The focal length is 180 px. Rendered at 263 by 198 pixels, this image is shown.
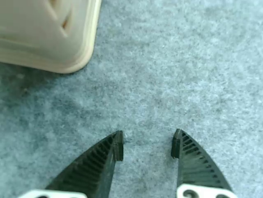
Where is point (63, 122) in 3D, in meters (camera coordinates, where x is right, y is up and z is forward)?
(-0.055, -0.017, 0.138)

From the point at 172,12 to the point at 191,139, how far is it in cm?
9.8

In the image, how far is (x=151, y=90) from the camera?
142 millimetres

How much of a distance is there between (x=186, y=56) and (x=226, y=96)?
1.74 inches

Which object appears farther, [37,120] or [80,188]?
[37,120]

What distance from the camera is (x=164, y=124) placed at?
5.54 inches

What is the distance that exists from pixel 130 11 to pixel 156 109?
7.8cm

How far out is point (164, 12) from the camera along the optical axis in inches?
5.73

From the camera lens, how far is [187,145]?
106mm

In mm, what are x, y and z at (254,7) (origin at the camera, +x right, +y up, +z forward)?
(95, 74, 150)

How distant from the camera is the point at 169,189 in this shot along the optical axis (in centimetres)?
13.8

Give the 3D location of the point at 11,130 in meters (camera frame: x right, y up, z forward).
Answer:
(-0.089, -0.022, 0.131)

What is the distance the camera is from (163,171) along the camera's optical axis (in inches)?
5.47

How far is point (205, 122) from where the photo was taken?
0.142 metres

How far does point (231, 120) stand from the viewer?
14.3cm

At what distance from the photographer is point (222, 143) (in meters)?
0.142

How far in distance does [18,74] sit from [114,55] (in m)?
0.072

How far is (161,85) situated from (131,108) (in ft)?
0.095

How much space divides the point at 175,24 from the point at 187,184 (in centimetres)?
11.6
